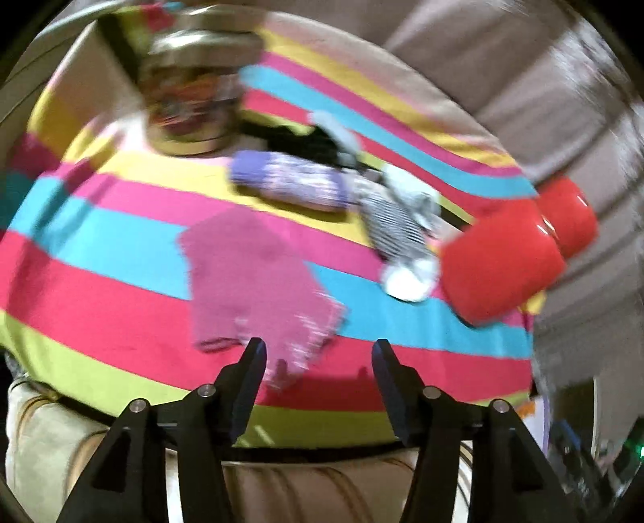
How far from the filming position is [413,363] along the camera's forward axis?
0.23 metres

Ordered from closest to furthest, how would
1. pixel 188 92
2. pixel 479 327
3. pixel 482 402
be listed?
pixel 188 92 < pixel 482 402 < pixel 479 327

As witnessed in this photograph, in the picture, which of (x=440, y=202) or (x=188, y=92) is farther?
(x=440, y=202)

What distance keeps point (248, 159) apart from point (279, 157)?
0.116ft

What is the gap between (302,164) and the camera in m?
0.25

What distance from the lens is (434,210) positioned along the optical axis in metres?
0.31

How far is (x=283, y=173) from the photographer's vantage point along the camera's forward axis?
22.6cm

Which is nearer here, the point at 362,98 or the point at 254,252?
the point at 254,252

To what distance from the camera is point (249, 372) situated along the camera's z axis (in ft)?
0.30

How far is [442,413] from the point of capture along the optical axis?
0.06m

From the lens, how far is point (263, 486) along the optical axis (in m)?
0.13

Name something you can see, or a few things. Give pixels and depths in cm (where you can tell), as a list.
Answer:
- grey striped sock [399, 225]: 25.0 cm
- striped tablecloth [101, 250]
- purple sock [290, 185]: 22.5 cm
- magenta glove [258, 282]: 18.9 cm

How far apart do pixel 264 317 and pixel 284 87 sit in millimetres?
421

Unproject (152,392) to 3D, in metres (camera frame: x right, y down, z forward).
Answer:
(-0.115, 0.080, 0.132)

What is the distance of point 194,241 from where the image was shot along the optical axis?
0.18 metres

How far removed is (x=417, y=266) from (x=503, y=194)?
17.59 inches

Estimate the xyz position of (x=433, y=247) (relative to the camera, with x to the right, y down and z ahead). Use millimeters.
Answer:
(169, -45, 330)

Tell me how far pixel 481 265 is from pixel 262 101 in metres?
0.41
